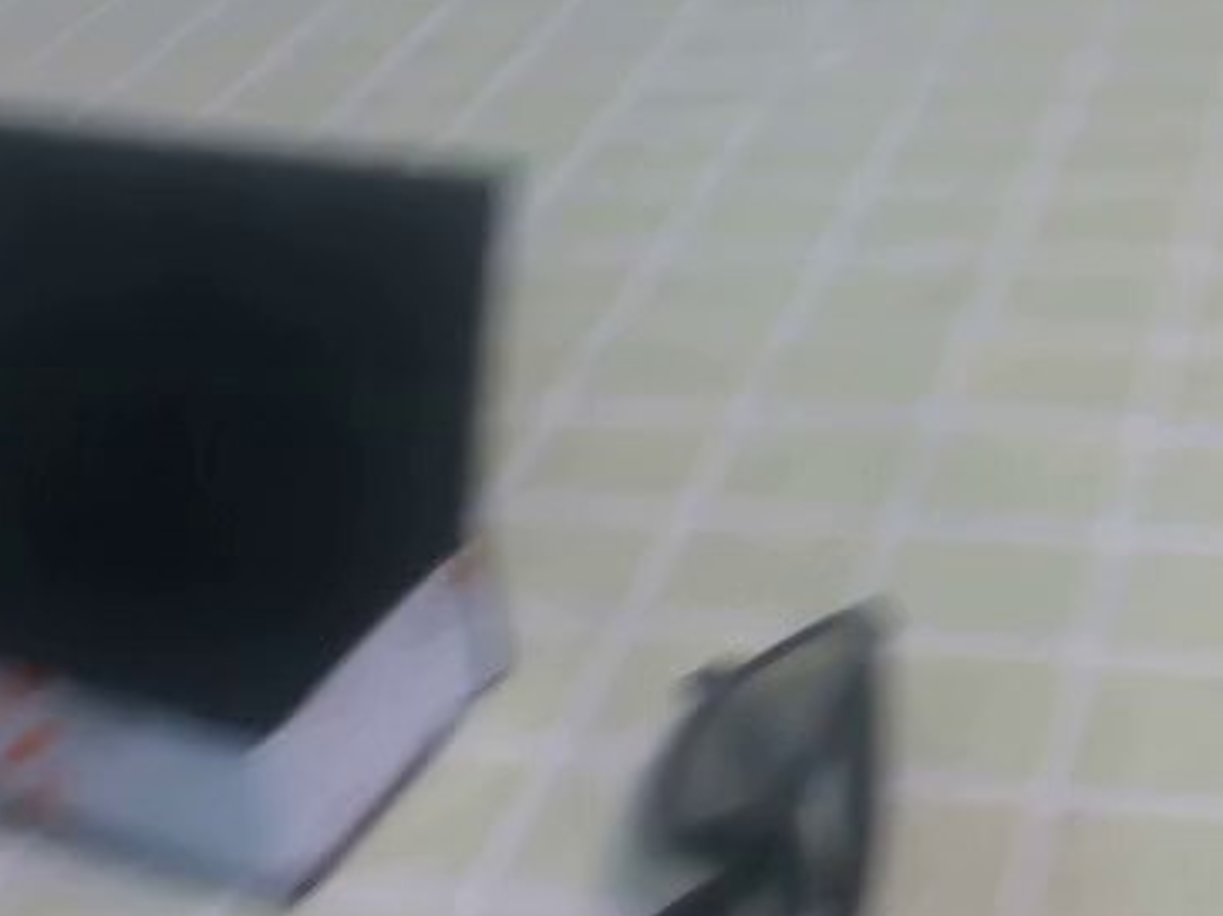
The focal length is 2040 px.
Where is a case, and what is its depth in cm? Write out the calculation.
Location: (139, 469)
Edge pixels: (77, 845), (152, 139)
Size in pixels = sqrt((152 - 77)^2 + (845 - 139)^2) = 710 px
Actual size ≈ 14.1 cm
Depth = focal length * actual size / size in pixels = 2040 * 14.1 / 710 = 40.5 cm
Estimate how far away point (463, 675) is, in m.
0.431
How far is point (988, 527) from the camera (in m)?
0.471
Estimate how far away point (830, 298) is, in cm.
57.0
